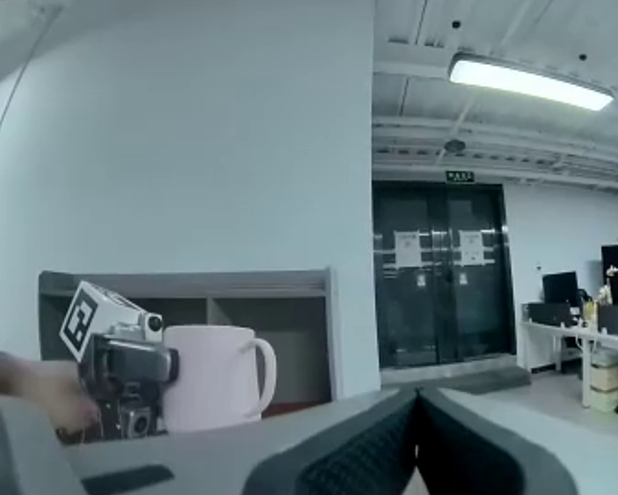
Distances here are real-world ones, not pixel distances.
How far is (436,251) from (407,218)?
58.7cm

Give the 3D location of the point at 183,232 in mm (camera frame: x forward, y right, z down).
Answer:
(792, -346, -39)

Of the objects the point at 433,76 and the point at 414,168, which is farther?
the point at 414,168

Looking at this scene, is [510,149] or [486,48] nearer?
[486,48]

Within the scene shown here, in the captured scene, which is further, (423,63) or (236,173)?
(423,63)

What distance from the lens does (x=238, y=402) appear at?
21.7cm

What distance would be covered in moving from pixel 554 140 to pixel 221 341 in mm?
3193

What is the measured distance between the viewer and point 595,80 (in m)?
1.231

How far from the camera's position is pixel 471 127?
2.096 m

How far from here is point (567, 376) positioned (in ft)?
7.309

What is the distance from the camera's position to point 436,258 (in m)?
3.264

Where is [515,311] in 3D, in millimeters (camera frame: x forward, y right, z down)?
(2814, 2579, 862)

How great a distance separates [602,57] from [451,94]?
1.277 m

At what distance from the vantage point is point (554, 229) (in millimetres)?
2843

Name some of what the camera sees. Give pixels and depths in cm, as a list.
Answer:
- cup [214, 374]: 21.1 cm
- shelf [192, 282]: 73.4 cm

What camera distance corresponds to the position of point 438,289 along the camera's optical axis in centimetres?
319.6

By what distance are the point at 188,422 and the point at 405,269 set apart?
3.396 metres

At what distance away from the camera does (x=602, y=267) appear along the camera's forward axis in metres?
2.343
